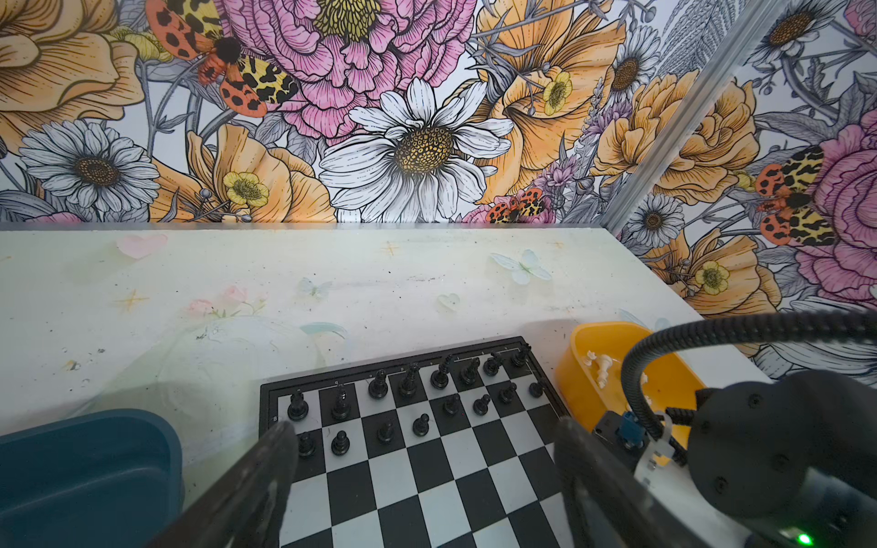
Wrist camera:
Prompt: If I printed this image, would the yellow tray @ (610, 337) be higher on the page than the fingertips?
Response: Yes.

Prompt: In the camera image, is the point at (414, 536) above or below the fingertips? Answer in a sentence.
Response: The point at (414, 536) appears below the fingertips in the camera image.

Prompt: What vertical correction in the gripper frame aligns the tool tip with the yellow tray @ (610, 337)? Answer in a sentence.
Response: The up/down offset of the yellow tray @ (610, 337) from the tool axis, in the gripper's frame, is 192 mm down.

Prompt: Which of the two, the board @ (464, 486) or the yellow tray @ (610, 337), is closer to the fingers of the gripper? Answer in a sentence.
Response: Considering the board @ (464, 486) and the yellow tray @ (610, 337), the one nearest the gripper tips turns out to be the board.

